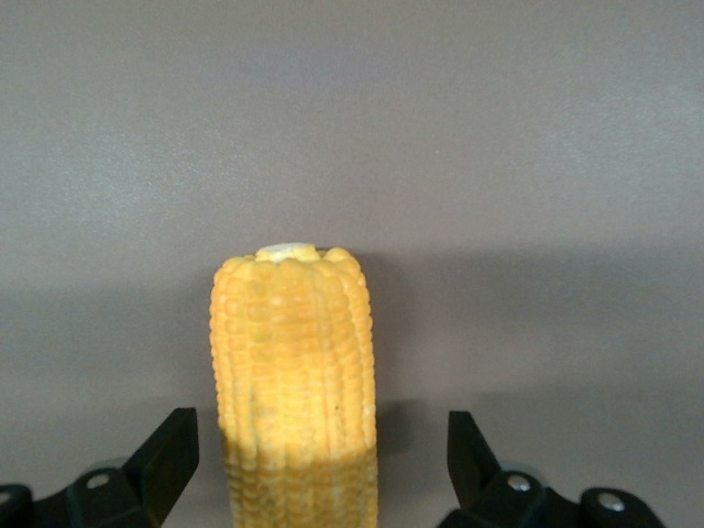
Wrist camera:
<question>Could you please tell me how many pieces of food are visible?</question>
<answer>There is one piece of food.</answer>
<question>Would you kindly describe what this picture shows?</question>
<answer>A piece of yellow corn on the cob is in front of a plain grey surface, partly lit by bright light.</answer>
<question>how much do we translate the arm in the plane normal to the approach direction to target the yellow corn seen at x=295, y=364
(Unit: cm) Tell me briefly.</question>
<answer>0.6cm left and 3.7cm up, then it's aligned.</answer>
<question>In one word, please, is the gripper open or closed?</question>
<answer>Open</answer>
